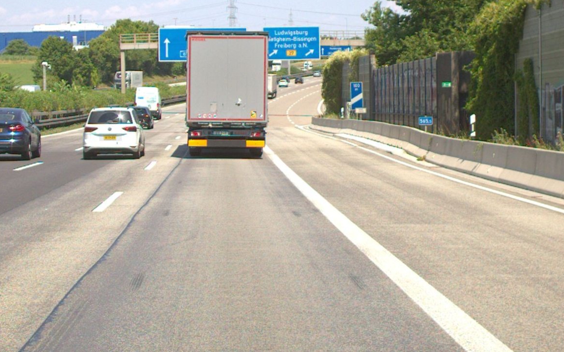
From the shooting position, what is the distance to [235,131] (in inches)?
2008

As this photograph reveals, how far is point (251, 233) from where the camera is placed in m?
20.6

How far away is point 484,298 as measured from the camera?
1383 centimetres

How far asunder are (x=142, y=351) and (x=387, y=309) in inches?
113

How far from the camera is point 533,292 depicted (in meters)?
14.3

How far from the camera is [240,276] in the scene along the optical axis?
1537 cm

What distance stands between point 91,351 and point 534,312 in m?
3.97

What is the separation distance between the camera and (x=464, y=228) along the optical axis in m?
21.9

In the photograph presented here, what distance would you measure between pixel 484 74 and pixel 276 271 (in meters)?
42.4

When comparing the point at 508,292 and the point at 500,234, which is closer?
the point at 508,292

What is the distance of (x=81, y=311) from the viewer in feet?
41.5

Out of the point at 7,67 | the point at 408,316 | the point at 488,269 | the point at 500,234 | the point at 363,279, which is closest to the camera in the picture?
the point at 408,316

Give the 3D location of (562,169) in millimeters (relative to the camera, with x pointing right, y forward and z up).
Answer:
(5555, 33178, 126)

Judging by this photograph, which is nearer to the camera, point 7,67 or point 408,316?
point 408,316

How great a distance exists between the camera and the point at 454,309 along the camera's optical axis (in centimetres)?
1297

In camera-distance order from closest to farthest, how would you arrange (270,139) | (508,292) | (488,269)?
(508,292)
(488,269)
(270,139)

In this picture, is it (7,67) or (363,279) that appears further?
(7,67)

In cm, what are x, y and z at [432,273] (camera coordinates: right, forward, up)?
(142, 1581, -92)

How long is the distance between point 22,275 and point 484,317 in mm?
4656

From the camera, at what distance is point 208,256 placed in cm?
1742

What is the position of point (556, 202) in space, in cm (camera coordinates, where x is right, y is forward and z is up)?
(466, 2847, -44)

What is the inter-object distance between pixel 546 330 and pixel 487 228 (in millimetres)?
10131

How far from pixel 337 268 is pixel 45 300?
12.6 ft
